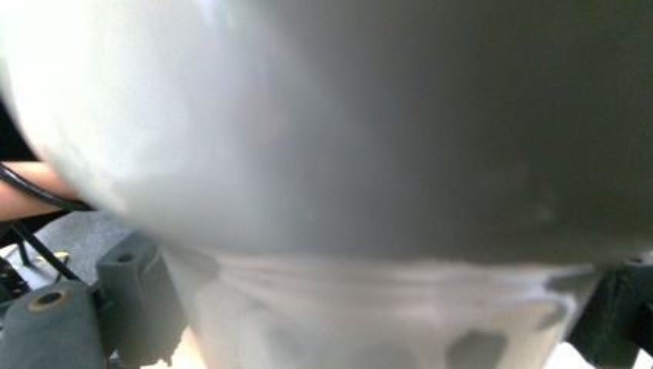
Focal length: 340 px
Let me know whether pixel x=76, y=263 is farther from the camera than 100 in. No
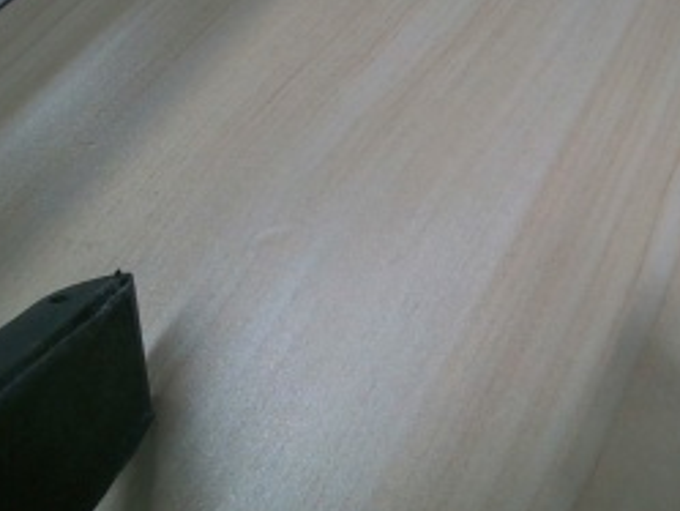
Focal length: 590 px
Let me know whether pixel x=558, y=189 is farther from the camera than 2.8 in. Yes
